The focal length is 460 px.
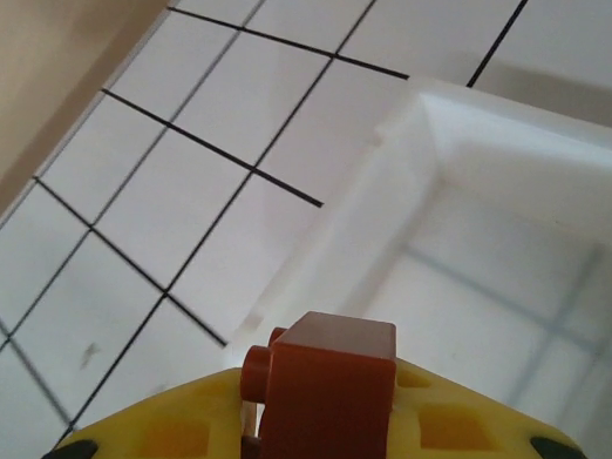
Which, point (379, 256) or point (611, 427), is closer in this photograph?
point (611, 427)

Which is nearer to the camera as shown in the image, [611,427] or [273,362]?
[273,362]

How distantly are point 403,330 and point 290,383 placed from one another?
6.96 inches

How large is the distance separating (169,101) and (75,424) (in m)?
0.246

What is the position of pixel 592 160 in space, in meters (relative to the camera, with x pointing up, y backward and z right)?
(0.024, -0.162, 0.100)

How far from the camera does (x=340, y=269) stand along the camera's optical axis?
204mm

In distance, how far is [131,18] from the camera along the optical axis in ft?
1.586

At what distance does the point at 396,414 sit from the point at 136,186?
323mm

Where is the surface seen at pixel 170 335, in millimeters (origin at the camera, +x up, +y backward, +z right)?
(-66, -288, -84)

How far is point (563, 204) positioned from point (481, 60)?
0.123 meters

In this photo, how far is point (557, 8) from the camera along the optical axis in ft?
0.896

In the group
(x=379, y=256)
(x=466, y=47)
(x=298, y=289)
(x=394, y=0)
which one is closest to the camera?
(x=298, y=289)

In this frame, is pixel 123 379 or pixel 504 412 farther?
pixel 123 379

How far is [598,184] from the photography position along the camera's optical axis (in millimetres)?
170

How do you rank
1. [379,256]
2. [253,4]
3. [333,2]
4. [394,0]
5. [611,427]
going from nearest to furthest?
[611,427] < [379,256] < [394,0] < [333,2] < [253,4]

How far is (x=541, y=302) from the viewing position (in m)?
0.215

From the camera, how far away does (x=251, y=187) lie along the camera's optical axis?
0.309 meters

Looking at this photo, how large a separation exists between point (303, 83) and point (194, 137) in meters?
0.092

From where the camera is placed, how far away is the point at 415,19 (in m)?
0.311

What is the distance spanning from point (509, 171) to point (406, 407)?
0.158 m

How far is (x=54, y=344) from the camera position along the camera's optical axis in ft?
1.055

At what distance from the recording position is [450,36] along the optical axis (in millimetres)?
295

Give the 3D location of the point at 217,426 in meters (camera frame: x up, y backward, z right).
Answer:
(-0.029, -0.068, -0.013)
